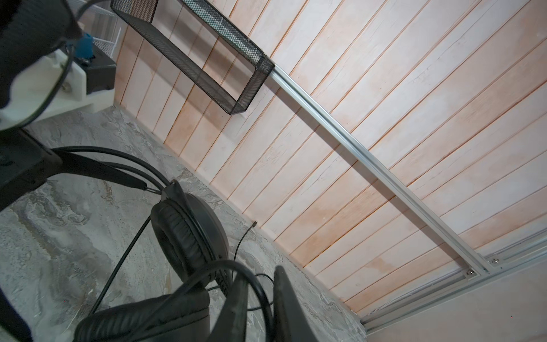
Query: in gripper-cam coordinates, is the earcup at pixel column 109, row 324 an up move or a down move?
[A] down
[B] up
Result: A
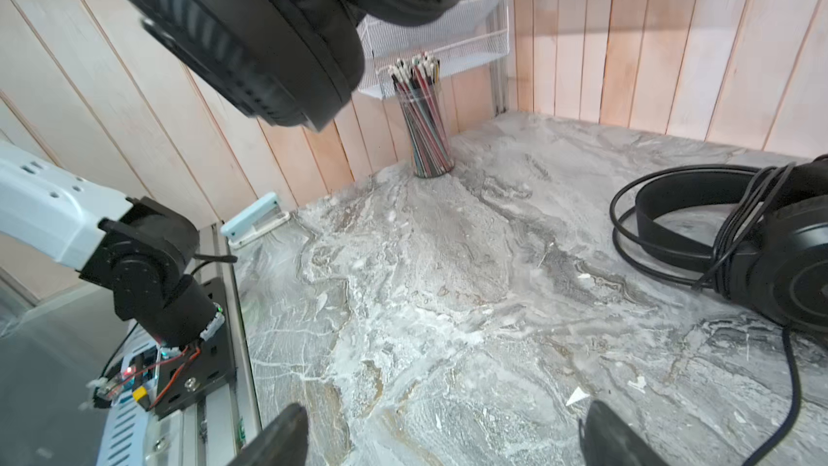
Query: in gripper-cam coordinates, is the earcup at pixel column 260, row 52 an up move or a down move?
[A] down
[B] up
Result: B
